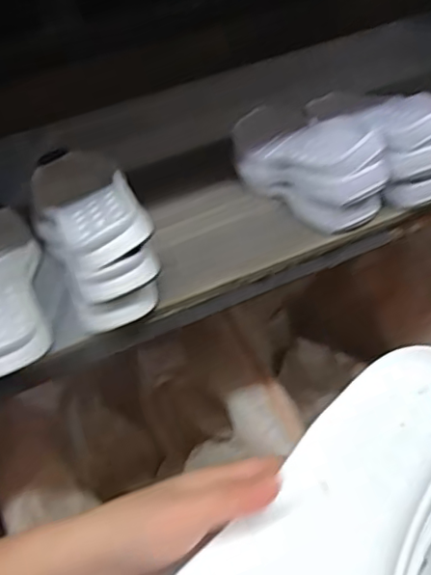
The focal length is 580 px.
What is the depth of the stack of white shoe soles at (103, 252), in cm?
71.1
